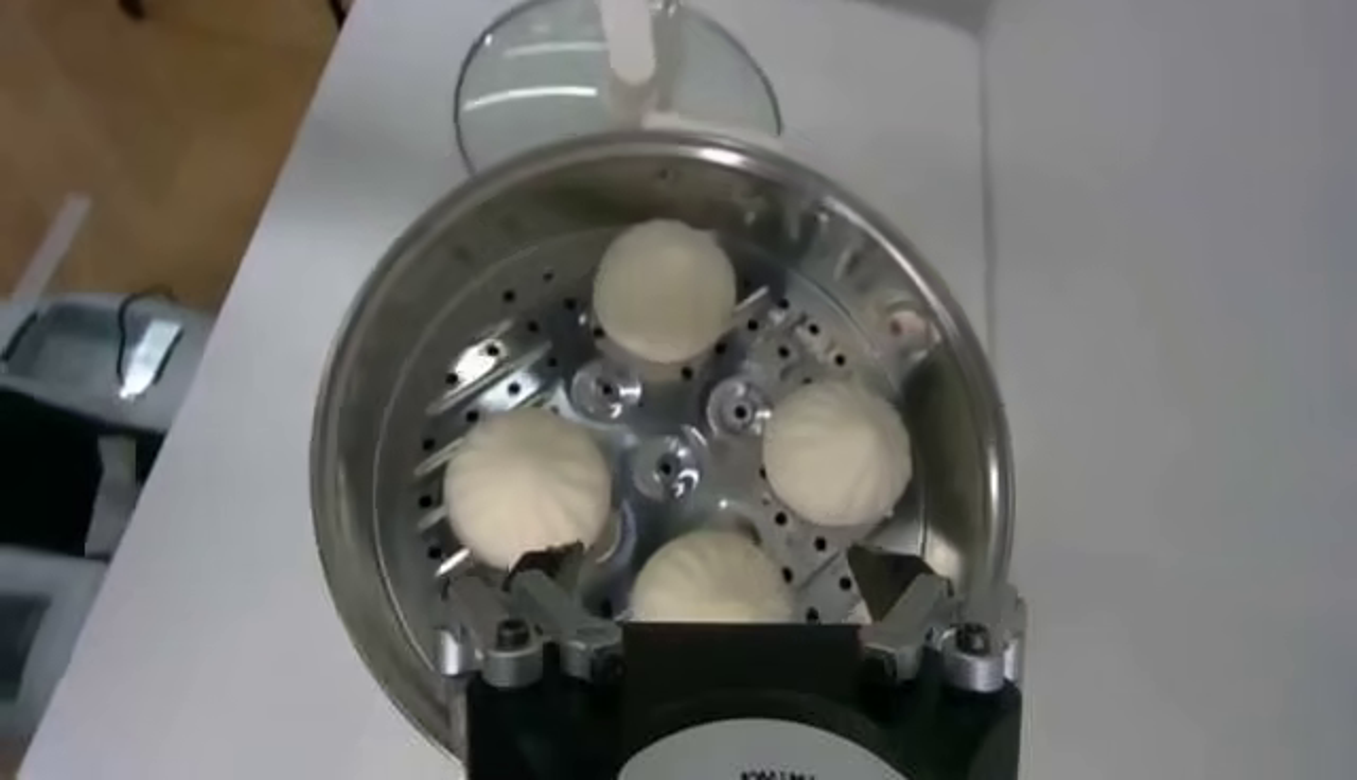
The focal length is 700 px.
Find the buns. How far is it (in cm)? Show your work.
Pixel: (664, 289)
Endpoints: (598, 267), (731, 315)
Apparent size = sqrt((731 - 598)^2 + (315 - 267)^2) = 141 px
Real size ≈ 7.4 cm
Distance = focal length * real size / apparent size = 700 * 7.4 / 141 = 36.7 cm
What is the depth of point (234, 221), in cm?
129.9
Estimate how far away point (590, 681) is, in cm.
14.5
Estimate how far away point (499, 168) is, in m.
0.321
